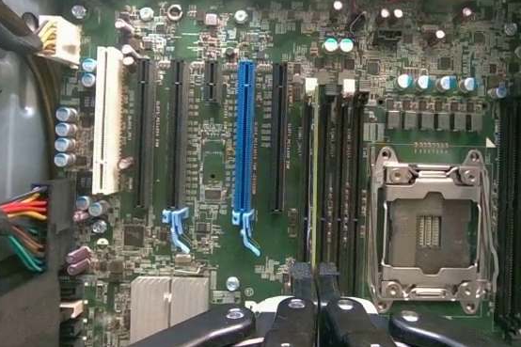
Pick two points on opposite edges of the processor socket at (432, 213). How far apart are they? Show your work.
Real size ≈ 8.4 cm
Opposite edges: (431, 301), (433, 165)
Size in the image = sqrt((433 - 431)^2 + (301 - 165)^2) = 136 px
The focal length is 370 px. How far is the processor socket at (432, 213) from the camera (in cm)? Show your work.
Distance = focal length * real size / size in the image = 370 * 8.4 / 136 = 22.9 cm
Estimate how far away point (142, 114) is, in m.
0.221
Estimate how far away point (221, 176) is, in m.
0.228
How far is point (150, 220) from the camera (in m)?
0.226
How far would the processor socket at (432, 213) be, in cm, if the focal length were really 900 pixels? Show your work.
Distance = focal length * real size / size in the image = 900 * 8.4 / 136 = 55.6 cm
